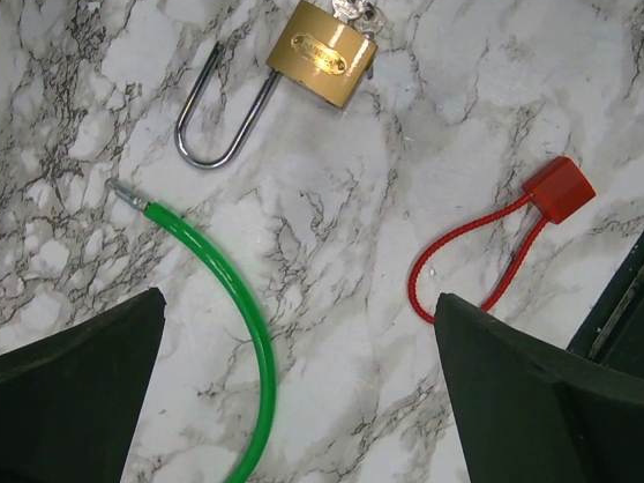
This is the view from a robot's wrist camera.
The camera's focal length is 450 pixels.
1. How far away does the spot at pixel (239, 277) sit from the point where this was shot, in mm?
It's roughly 314mm from the lens.
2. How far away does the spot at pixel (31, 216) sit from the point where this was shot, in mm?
It's roughly 318mm from the lens.
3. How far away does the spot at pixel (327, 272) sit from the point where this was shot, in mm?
It's roughly 320mm from the lens.
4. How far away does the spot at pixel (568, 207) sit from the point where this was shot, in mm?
It's roughly 291mm from the lens.
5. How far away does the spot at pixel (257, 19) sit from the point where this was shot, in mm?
It's roughly 295mm from the lens.
